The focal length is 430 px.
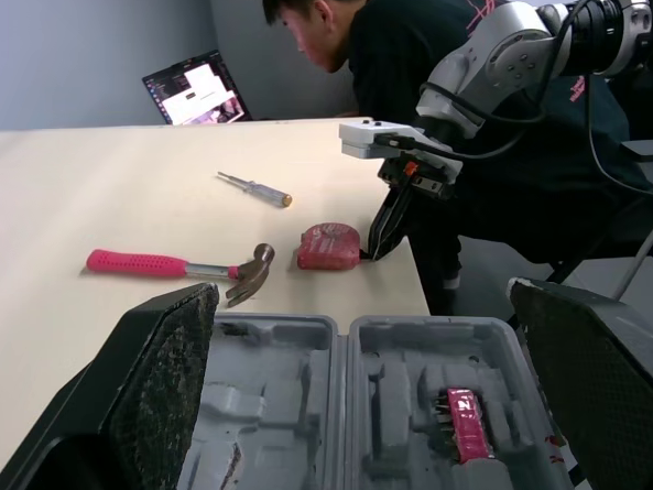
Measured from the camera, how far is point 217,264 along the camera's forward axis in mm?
409

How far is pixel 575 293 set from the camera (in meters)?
0.082

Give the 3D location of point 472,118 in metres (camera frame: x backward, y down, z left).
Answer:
(-0.370, -0.108, -0.125)

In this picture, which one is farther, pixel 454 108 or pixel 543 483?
pixel 454 108

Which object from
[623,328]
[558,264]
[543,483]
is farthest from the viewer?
[558,264]

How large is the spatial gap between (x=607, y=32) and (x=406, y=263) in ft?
0.762

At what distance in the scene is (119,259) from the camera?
15.80 inches

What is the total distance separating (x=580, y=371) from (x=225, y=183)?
508 mm

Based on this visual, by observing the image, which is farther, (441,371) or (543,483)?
(441,371)

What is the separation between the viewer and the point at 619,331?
6.8cm

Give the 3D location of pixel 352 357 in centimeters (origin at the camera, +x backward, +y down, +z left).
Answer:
(-29.2, 7.7, -1.8)

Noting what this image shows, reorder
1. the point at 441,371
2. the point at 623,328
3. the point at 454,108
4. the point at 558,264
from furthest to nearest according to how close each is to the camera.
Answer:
the point at 558,264 → the point at 454,108 → the point at 441,371 → the point at 623,328

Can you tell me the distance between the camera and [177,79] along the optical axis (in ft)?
3.352

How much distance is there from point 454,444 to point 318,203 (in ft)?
1.012

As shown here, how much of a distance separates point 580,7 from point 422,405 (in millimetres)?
305

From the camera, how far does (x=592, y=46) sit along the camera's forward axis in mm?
318

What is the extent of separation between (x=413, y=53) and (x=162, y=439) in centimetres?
80.8

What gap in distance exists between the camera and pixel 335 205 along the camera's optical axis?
49.1 cm

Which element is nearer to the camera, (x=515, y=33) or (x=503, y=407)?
(x=503, y=407)

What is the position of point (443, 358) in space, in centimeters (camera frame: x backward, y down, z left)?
(-29.8, 7.9, -8.1)

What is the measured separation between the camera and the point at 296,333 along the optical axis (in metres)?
0.323

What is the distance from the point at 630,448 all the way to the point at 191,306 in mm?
76

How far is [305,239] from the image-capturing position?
41.2 cm
